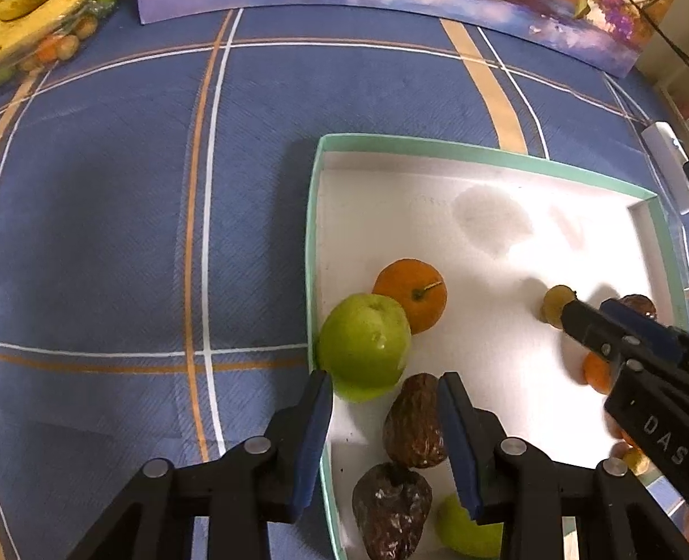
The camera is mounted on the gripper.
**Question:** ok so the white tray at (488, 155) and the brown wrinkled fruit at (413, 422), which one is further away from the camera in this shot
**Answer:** white tray

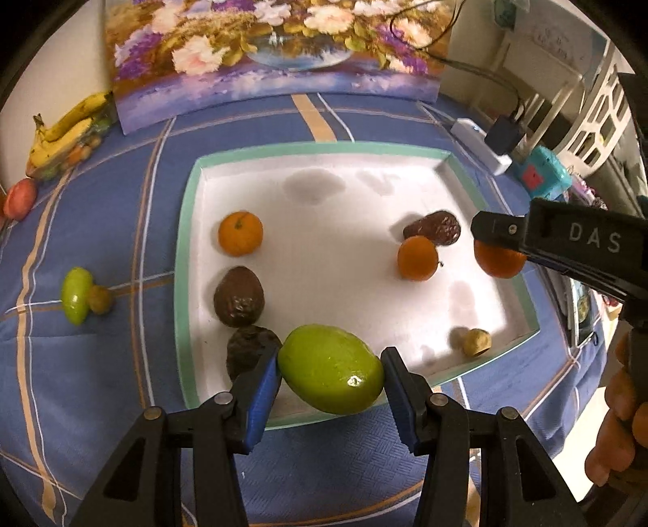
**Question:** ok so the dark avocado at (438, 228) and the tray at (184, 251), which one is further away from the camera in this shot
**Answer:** dark avocado

